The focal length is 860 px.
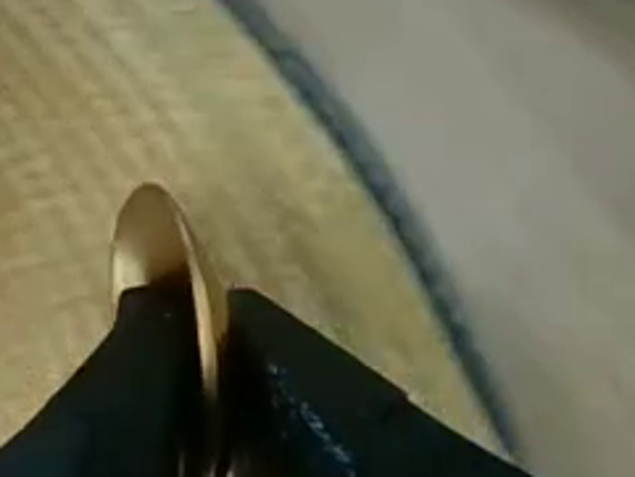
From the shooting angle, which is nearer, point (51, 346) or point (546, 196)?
point (546, 196)

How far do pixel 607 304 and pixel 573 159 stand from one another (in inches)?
0.70

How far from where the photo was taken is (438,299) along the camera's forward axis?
11.8 centimetres

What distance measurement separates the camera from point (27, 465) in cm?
6.1

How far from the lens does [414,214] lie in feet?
0.390

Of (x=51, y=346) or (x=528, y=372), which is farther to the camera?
(x=51, y=346)

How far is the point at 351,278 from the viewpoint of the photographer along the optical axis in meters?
0.117

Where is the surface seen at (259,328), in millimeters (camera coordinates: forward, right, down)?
(95, -7, 10)

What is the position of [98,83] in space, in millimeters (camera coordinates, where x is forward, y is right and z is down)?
(129, -34, -24)

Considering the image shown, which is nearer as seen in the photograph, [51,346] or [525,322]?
[525,322]

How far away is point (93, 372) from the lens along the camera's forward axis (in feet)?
0.258

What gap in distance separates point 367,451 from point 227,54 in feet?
0.231

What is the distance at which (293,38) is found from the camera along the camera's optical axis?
0.407ft

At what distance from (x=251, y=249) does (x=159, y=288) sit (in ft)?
0.064

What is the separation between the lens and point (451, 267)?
117 mm

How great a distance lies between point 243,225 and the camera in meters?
0.122

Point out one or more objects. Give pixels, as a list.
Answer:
- gold spoon (156,262)
